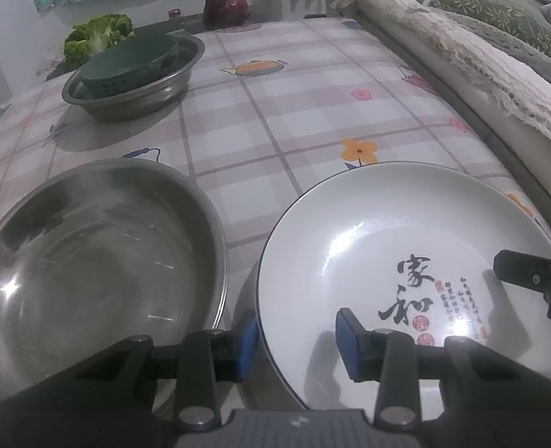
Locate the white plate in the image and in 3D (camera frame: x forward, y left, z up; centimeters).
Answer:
(391, 254), at (20.1, -7.1, -1.8)

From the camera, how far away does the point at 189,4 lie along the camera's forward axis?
1713 mm

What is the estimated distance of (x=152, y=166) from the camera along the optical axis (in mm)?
224

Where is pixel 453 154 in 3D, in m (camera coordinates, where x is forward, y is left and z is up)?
(0.277, -0.161, 0.065)

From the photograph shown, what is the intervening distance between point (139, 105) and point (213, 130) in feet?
0.28

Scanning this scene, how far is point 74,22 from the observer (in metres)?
1.54

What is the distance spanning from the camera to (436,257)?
7.80 inches

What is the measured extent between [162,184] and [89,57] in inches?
22.29

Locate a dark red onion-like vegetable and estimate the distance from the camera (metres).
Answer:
(226, 7), 0.576 metres

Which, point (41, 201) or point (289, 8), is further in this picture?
point (289, 8)

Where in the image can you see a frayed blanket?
(478, 76)

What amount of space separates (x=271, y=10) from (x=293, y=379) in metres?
2.18

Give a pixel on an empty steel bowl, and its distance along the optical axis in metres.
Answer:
(89, 263), 0.215 metres

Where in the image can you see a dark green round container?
(126, 66)

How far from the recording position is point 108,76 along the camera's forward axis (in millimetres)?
287

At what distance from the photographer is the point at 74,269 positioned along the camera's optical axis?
21.1 centimetres

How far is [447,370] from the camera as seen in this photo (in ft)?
0.25

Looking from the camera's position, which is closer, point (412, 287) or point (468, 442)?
point (468, 442)

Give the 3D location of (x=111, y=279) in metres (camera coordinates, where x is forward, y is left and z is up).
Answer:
(0.208, 0.111, -0.036)

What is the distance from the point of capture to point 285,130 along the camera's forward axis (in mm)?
302

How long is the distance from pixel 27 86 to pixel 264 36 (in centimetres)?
172.6

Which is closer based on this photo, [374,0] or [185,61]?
[185,61]
